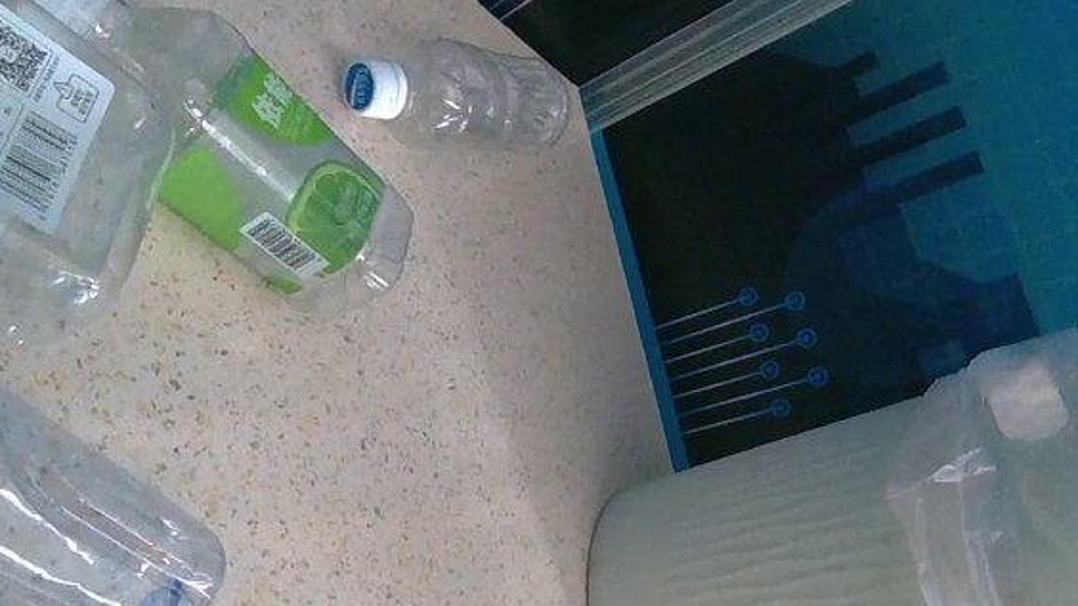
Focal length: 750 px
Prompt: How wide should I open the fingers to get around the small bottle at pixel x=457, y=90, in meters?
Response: 0.055 m

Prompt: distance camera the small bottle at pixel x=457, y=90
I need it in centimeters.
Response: 42.7 cm

